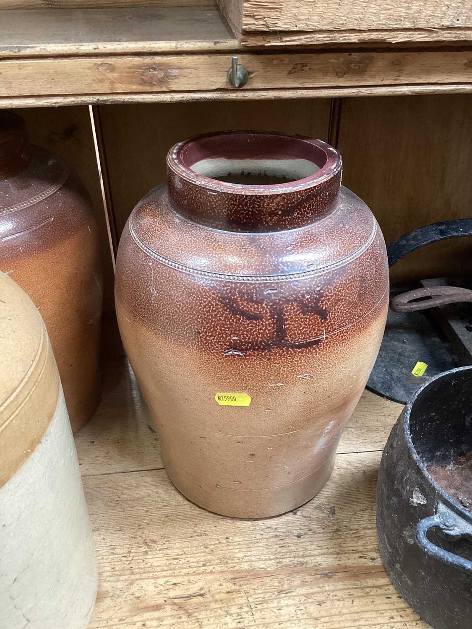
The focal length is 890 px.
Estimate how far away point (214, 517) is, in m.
0.835
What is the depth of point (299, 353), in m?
0.680
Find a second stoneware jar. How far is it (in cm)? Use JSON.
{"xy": [251, 317], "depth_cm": 66.7}
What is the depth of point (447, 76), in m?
0.700
